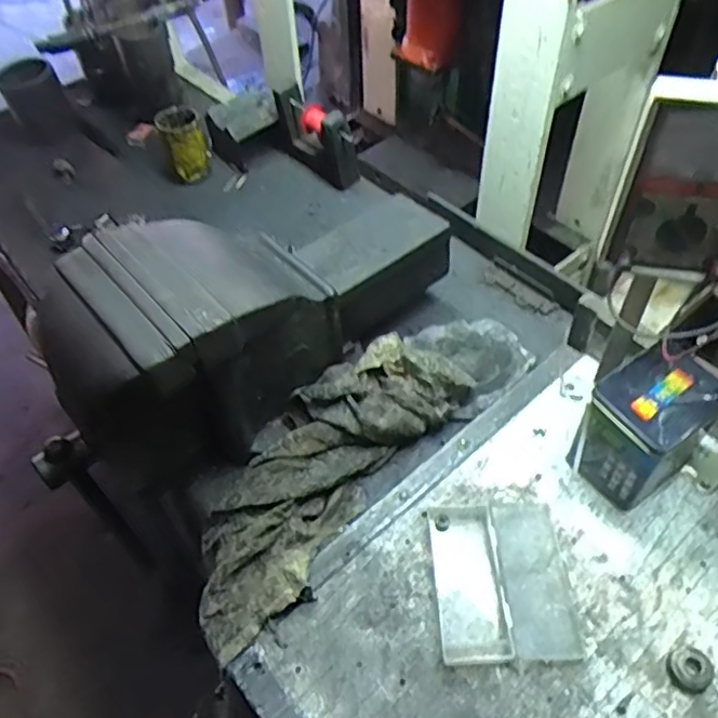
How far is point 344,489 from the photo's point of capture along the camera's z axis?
75.9 centimetres

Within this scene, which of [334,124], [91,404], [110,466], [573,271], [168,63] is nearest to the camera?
[91,404]

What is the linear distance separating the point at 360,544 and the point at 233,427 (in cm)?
20.3

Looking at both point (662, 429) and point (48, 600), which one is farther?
point (48, 600)

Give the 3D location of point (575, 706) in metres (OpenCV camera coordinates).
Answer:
(0.203, 0.325, 0.588)

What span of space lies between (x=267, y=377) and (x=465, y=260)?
44.2 centimetres

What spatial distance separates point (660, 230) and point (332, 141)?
64.6cm

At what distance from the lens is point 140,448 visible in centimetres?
69.9

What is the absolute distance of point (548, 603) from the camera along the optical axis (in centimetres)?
64.4

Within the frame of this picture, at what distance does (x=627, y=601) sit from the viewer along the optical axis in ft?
2.119

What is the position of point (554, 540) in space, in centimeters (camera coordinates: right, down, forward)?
(21.4, 19.9, 69.0)

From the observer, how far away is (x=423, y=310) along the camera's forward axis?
0.962 m

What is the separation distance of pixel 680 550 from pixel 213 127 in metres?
0.983

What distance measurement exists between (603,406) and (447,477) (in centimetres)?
20.2

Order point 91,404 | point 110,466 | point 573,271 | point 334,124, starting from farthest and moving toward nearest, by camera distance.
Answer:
point 573,271, point 334,124, point 110,466, point 91,404

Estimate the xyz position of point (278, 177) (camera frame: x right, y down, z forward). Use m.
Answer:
(-0.149, -0.334, 1.157)

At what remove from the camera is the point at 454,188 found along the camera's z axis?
1.405 meters

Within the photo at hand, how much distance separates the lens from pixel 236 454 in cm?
78.7

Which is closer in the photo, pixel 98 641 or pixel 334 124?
pixel 334 124

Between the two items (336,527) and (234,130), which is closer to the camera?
(336,527)

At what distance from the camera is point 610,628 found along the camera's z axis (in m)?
0.630

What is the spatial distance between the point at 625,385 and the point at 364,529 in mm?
324

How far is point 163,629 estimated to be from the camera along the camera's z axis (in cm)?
149.1
